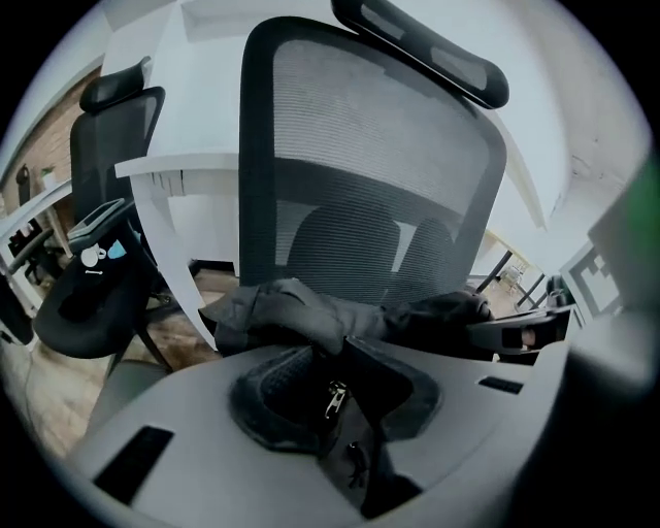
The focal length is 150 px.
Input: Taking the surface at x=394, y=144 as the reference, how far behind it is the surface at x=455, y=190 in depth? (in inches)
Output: Approx. 1.8 inches.
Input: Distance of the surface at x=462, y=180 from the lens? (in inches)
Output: Approx. 9.6 inches.
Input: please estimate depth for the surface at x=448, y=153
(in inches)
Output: Approx. 8.6 inches.
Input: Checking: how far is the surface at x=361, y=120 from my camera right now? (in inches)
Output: Approx. 7.0 inches.
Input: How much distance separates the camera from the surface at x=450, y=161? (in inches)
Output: Approx. 8.9 inches.
